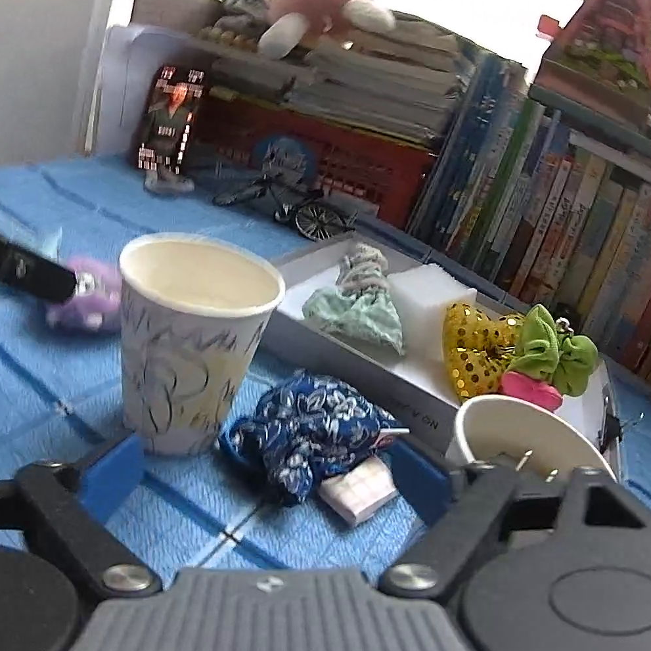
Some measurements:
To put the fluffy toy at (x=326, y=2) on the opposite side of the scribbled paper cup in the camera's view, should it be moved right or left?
Left.
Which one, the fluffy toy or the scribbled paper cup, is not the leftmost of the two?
The fluffy toy.
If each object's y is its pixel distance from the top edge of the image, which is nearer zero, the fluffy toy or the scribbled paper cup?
The fluffy toy.
